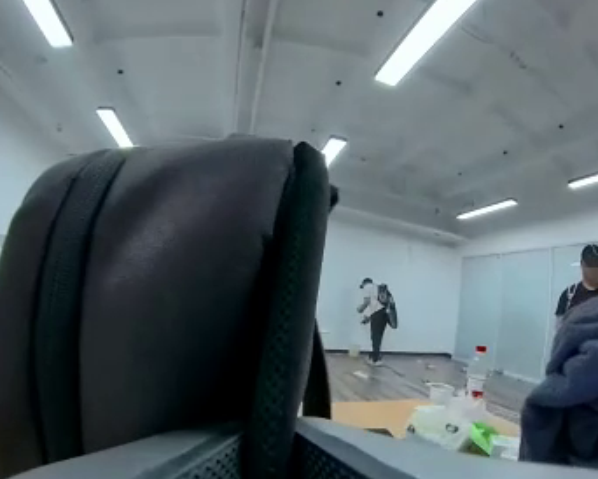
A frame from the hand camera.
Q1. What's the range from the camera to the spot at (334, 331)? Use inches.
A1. 191.0 inches

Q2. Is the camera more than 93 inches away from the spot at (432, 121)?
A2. yes

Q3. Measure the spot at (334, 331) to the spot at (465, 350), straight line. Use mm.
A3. 3004 millimetres

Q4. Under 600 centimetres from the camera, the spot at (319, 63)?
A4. yes

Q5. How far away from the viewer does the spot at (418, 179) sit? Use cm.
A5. 540.4 centimetres

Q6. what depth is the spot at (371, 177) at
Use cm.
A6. 536.9 centimetres

